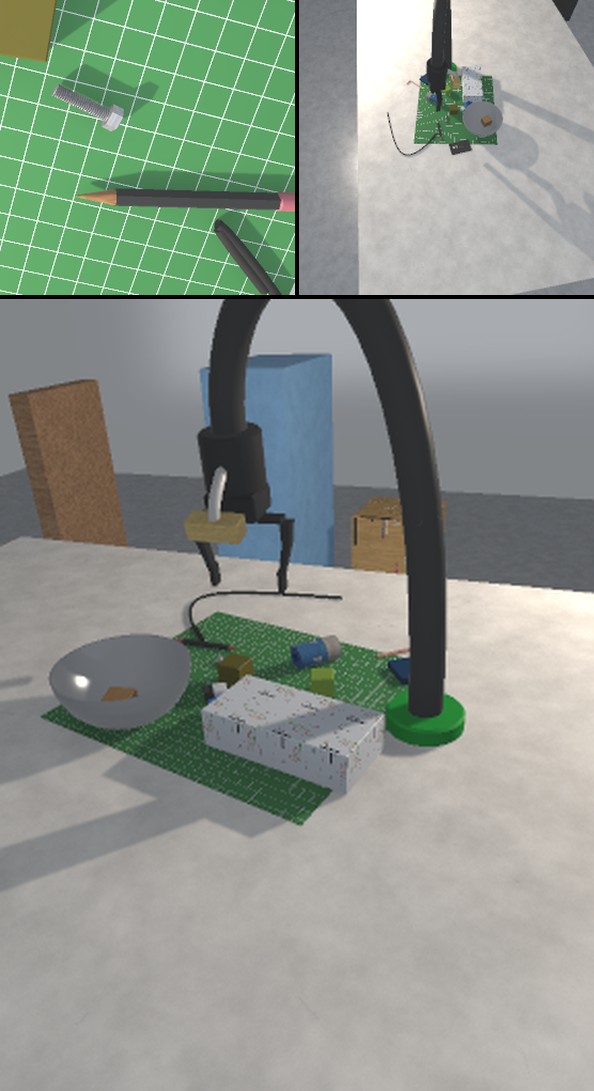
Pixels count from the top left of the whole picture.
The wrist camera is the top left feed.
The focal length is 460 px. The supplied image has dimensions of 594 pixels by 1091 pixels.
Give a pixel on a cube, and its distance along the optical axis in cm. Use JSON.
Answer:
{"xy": [6, 3], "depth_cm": 14.5}

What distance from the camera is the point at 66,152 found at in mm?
199

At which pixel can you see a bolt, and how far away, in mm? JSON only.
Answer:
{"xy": [91, 107], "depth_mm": 190}

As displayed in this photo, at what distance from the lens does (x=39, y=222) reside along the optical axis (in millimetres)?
206

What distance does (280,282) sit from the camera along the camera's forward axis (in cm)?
24.6

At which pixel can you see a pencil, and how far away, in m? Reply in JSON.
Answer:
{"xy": [198, 199], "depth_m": 0.213}

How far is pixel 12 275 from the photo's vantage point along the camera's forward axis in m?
0.210
